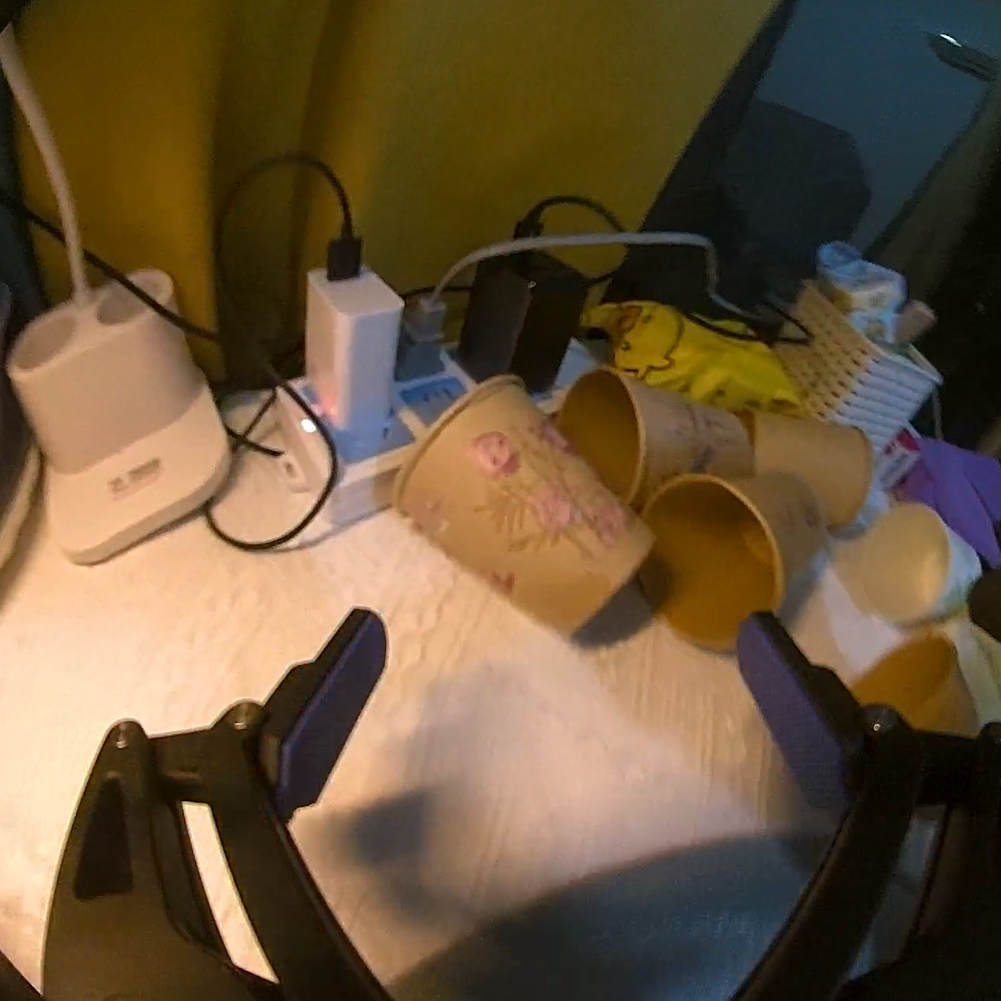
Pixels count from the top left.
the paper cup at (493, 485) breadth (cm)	5.6
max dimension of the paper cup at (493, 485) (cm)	8.3
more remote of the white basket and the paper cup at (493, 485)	white basket
